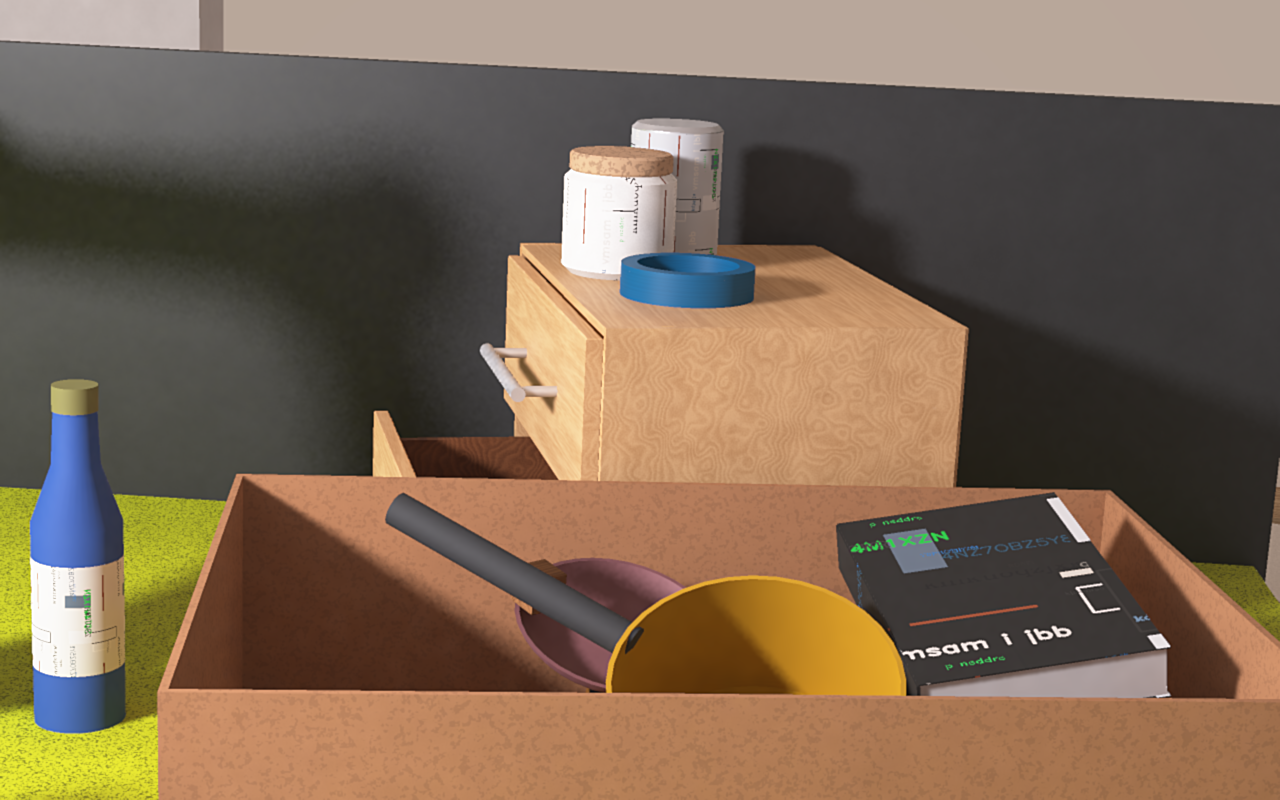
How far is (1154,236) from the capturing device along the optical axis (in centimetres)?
183.4

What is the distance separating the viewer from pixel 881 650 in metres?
1.23

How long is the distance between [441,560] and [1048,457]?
0.67 m

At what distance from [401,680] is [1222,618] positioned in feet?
1.81

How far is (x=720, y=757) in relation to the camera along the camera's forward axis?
41.70 inches

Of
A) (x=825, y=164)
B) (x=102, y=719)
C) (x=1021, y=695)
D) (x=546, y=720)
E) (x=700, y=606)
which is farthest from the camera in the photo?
(x=825, y=164)

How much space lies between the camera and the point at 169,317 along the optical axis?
1.91m

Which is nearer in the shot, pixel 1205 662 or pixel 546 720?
pixel 546 720

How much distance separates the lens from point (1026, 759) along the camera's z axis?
3.525ft

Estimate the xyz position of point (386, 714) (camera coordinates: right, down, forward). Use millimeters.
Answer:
(-125, 154, 1038)

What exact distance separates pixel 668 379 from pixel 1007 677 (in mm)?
368

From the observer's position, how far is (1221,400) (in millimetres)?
1862

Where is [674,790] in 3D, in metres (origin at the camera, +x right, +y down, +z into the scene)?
(0.017, 0.196, 1.061)

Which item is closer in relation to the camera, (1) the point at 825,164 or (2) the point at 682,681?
(2) the point at 682,681

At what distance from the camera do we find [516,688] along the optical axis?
4.792 feet

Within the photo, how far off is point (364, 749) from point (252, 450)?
93.0cm

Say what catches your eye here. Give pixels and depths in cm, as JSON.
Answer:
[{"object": "bottle", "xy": [77, 576], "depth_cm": 137.9}]

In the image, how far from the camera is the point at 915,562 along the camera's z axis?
4.291 feet
